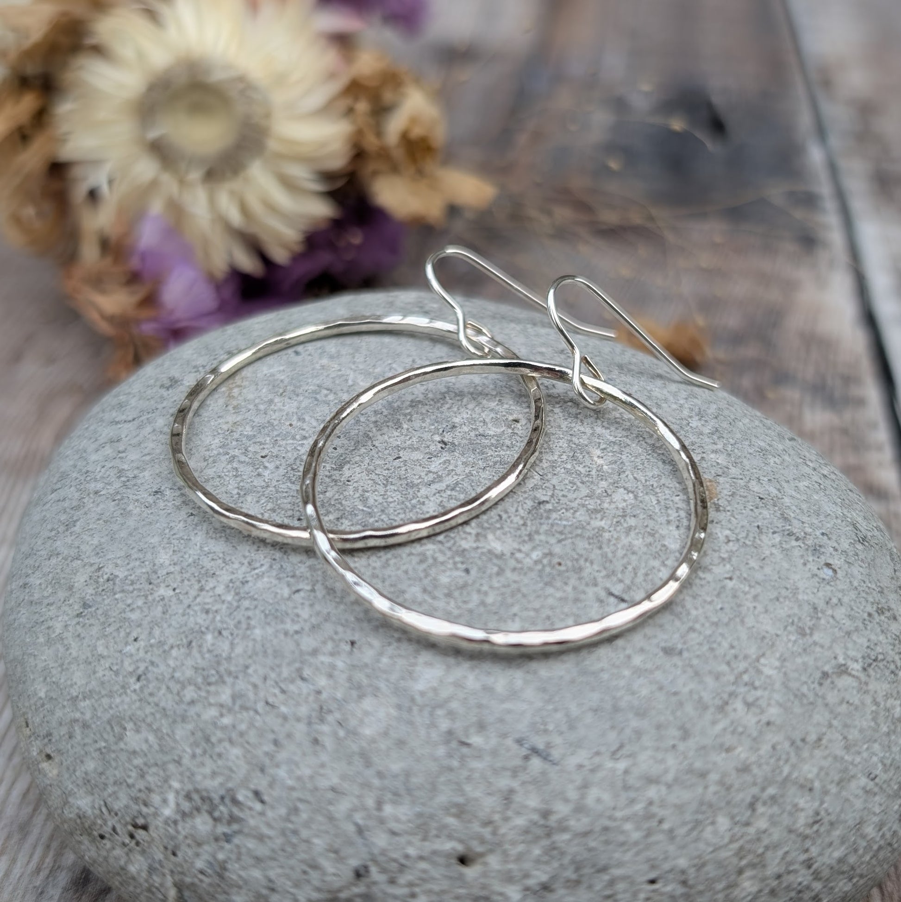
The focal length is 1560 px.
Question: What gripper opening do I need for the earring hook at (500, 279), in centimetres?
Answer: 1.0

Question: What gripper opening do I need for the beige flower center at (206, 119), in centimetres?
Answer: 1.6

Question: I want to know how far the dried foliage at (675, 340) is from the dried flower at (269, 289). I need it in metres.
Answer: 0.055

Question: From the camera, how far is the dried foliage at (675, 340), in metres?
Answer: 0.204

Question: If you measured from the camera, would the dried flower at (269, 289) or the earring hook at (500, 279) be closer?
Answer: earring hook

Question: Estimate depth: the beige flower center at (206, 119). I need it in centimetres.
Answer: 18.7

